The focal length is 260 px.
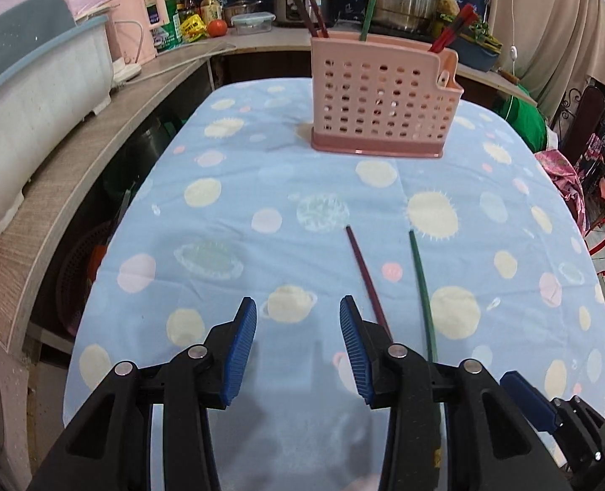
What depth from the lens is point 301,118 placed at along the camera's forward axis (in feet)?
1.194

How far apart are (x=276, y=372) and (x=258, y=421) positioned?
0.043 metres

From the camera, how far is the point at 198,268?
224 millimetres

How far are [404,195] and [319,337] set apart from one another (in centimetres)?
17.9

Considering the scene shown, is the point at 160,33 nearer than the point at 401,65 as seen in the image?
No

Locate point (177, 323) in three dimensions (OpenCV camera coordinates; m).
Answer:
(-0.106, 0.068, 0.195)

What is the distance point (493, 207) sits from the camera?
257 millimetres

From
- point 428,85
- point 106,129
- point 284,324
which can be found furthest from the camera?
point 106,129

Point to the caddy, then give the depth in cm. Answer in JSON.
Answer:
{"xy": [382, 101], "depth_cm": 24.8}

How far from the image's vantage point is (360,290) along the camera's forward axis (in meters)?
0.212

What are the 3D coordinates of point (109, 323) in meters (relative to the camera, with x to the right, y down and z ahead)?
(-0.185, 0.078, 0.189)

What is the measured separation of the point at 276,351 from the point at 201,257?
4.38 inches

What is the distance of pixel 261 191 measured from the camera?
27.4 cm

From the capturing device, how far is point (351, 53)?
0.203 meters

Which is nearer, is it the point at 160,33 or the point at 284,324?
the point at 284,324

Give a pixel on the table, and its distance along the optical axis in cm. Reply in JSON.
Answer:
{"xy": [229, 231], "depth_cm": 24.6}

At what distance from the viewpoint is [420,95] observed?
234 mm

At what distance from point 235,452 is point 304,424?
5.6 cm

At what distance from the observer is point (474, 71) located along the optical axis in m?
0.570
